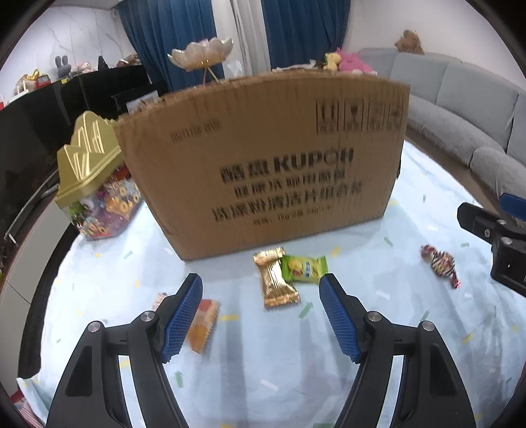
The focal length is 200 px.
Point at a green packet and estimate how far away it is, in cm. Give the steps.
Location: (307, 269)
Opposite edges: (304, 256), (304, 281)
Apparent span = 281 - 256 = 25 px
Real span ≈ 2.1 cm
Distance = focal length × real span / apparent span = 200 × 2.1 / 25 = 16.8 cm
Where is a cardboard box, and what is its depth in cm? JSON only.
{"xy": [242, 164], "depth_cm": 13.5}
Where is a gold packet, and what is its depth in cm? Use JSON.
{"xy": [278, 293], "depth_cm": 15.8}
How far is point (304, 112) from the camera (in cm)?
11.4
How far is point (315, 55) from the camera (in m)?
1.826
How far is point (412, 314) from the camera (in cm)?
12.3
